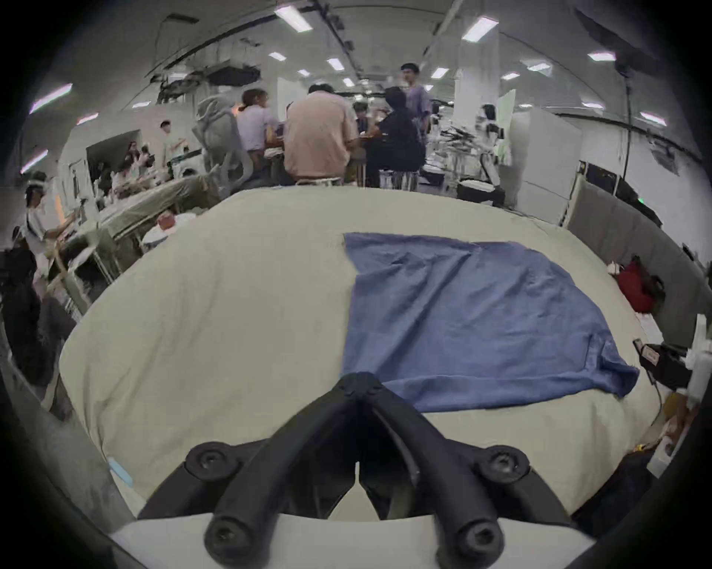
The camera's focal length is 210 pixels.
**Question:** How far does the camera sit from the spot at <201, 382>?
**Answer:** Depth: 20.4 centimetres.

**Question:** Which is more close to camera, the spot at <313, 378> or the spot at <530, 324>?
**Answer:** It's the spot at <313, 378>.

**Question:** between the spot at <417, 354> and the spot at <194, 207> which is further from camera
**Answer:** I'd go with the spot at <194, 207>.

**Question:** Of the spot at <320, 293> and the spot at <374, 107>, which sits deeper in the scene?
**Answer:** The spot at <374, 107> sits farther back.

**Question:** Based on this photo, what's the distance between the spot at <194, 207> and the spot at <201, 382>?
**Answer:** Around 229.7 centimetres.

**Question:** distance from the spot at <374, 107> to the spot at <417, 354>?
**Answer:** It comes to 204.6 centimetres.

